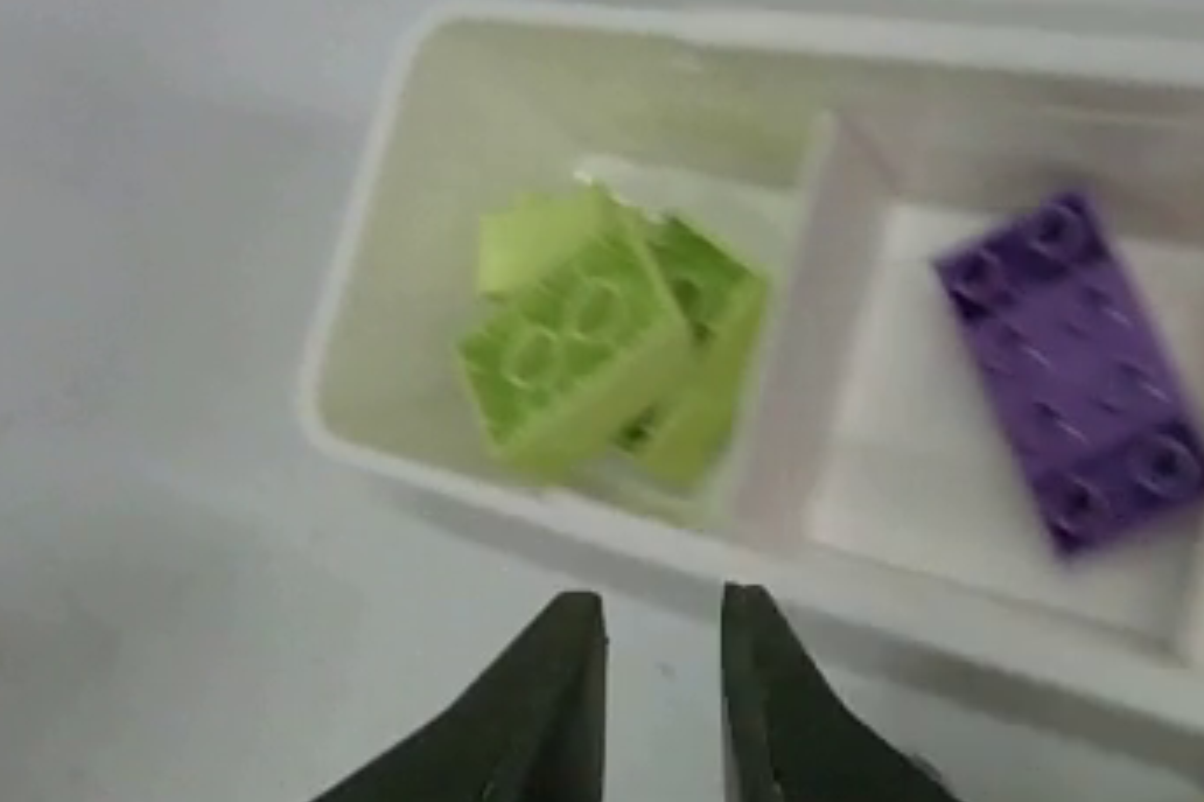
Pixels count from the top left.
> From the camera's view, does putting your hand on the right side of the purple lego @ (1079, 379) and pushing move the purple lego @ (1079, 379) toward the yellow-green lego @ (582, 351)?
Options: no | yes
yes
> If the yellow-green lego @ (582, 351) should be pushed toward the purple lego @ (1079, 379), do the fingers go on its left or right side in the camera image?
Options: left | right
left
